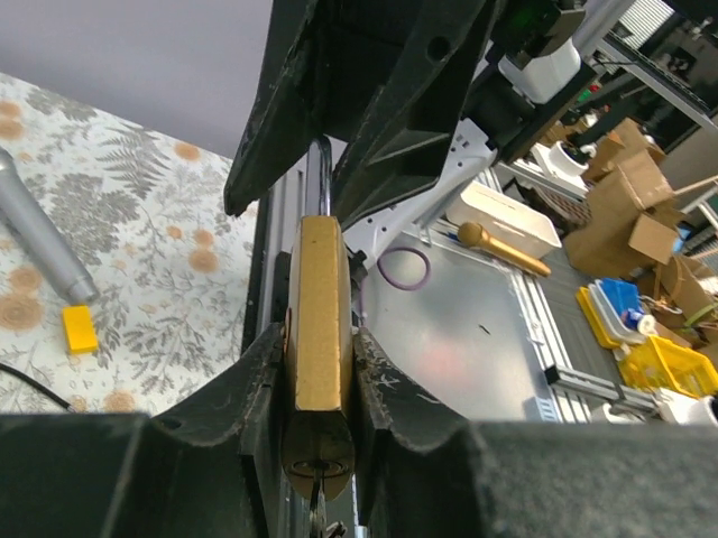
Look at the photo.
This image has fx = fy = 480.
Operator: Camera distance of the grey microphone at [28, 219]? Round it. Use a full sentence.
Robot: From the viewpoint of this photo, the grey microphone at [28, 219] is 49 cm away.
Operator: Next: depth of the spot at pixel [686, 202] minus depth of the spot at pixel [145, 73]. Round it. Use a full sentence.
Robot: With the spot at pixel [145, 73] set to zero depth, the spot at pixel [686, 202] sits at 324 cm.
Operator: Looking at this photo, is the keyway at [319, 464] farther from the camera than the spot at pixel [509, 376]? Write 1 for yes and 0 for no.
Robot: 0
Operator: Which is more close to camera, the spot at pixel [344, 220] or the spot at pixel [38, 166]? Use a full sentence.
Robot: In this photo, of the spot at pixel [344, 220] and the spot at pixel [38, 166], the one closer to the camera is the spot at pixel [344, 220].
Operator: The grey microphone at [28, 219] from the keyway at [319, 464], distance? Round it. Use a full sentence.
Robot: The actual distance between the grey microphone at [28, 219] and the keyway at [319, 464] is close to 54 cm.
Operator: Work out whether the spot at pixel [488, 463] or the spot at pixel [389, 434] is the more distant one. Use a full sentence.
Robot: Checking the spot at pixel [488, 463] against the spot at pixel [389, 434], the farther from the camera turns out to be the spot at pixel [389, 434].
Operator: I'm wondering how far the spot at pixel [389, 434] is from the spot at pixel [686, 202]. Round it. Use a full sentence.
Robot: Measured in 3D, the distance from the spot at pixel [686, 202] to the spot at pixel [389, 434] is 466 cm.
